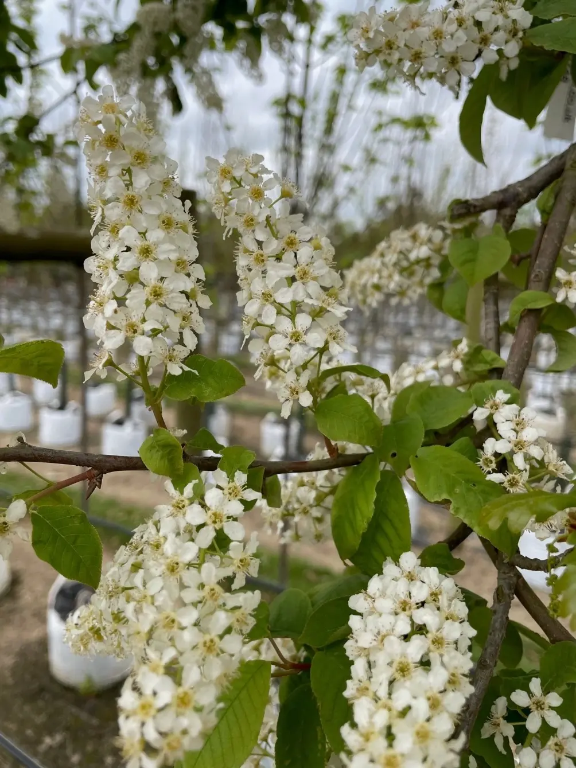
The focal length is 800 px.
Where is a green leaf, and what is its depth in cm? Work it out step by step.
Position in the image: (460, 491)
Opposite edges: (420, 448), (515, 550)
Apparent span = sqrt((515 - 420)^2 + (550 - 448)^2) = 139 px
Actual span: about 5.3 cm
Depth = focal length * actual span / apparent span = 800 * 5.3 / 139 = 30.5 cm
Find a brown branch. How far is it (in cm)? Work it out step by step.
Position in the image: (490, 643)
Opposite edges: (464, 747), (510, 564)
Apparent span = sqrt((510 - 464)^2 + (747 - 564)^2) = 189 px
Actual span: about 6.9 cm
Depth = focal length * actual span / apparent span = 800 * 6.9 / 189 = 29.2 cm
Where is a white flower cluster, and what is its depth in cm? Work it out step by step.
Position in the image: (138, 240)
Opposite edges: (108, 85), (168, 371)
Apparent span = sqrt((168 - 108)^2 + (371 - 85)^2) = 292 px
Actual span: about 10.7 cm
Depth = focal length * actual span / apparent span = 800 * 10.7 / 292 = 29.3 cm
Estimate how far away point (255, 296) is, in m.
0.320
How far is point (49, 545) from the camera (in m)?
0.287
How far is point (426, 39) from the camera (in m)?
0.389
